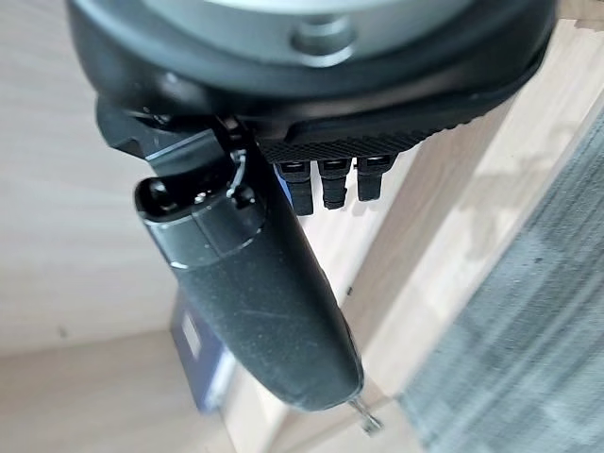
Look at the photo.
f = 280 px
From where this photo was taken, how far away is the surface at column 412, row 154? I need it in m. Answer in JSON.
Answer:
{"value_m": 0.258}
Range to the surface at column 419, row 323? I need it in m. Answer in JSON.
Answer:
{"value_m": 0.616}
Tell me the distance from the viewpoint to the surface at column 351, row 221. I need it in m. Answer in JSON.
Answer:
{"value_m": 0.286}
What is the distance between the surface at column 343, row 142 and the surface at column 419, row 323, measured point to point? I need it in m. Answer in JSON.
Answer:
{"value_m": 0.630}
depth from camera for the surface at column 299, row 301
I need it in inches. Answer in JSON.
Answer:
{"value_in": 2.5}
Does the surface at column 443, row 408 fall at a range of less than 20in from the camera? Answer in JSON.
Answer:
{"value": false}
